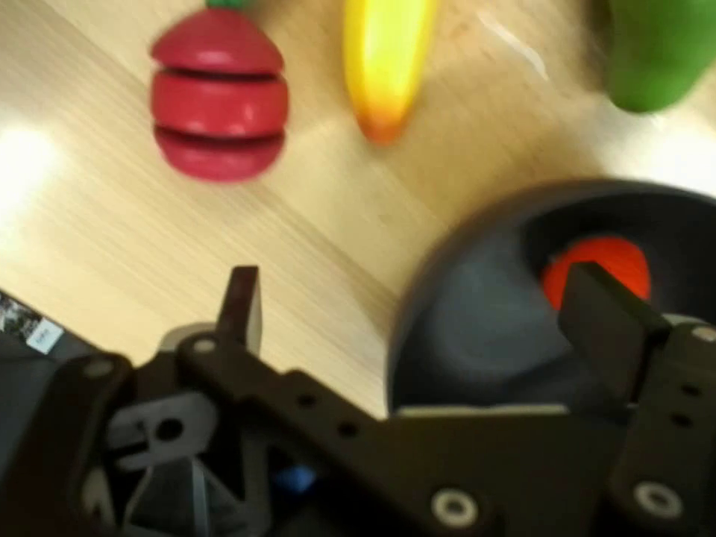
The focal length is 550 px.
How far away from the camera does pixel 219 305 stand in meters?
0.28

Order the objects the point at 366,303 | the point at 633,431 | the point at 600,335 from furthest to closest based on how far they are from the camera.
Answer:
the point at 366,303, the point at 600,335, the point at 633,431

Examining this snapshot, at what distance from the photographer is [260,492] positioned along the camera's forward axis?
9.8 cm

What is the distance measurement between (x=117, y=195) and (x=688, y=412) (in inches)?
9.15

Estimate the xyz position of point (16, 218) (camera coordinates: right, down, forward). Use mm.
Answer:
(-157, -23, 245)

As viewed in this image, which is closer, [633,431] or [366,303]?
[633,431]

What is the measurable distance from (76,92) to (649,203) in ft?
0.82

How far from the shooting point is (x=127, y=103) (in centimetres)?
22.7

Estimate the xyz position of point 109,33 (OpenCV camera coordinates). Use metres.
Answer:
(-0.099, -0.094, 0.214)

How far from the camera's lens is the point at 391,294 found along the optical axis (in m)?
0.28

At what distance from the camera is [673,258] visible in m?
0.27

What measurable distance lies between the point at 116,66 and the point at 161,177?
0.05 meters

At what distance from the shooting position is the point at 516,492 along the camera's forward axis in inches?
3.07

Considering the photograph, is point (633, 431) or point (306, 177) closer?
point (633, 431)

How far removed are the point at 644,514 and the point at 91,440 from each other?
0.254 ft

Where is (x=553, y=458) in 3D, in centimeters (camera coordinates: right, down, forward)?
(3.0, 2.9, 8.5)

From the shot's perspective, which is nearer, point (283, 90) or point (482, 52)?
point (283, 90)

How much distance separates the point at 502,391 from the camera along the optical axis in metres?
0.31

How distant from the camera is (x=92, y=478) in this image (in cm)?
7.9

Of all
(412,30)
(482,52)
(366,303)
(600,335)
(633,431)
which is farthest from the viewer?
(366,303)

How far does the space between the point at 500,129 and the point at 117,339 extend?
215mm

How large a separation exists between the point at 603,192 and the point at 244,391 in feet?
0.60

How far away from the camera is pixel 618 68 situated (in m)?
0.23
